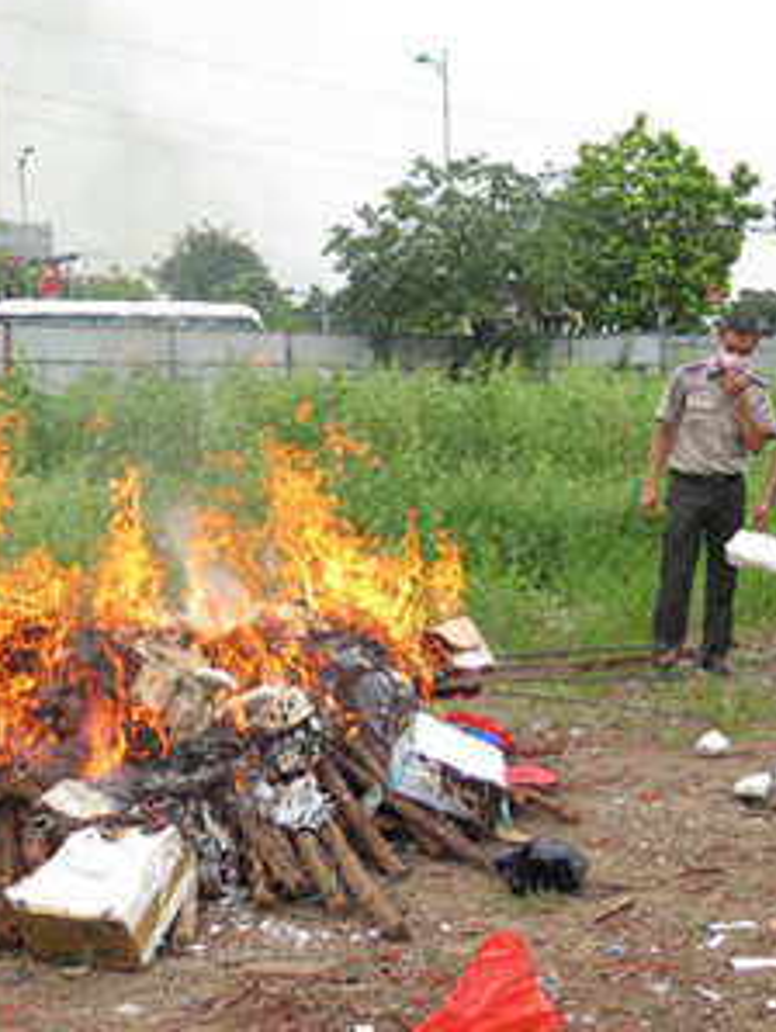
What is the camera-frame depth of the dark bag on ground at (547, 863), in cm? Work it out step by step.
Edges: (494, 866), (588, 865)
True size across the line of sight ≈ 36.8 cm
Size in pixels = √((588 − 494)² + (866 − 865)²) = 94 px
Focal length ≈ 1270 px
Depth = focal length × true size ÷ size in pixels = 1270 × 36.8 ÷ 94 = 497.2 cm
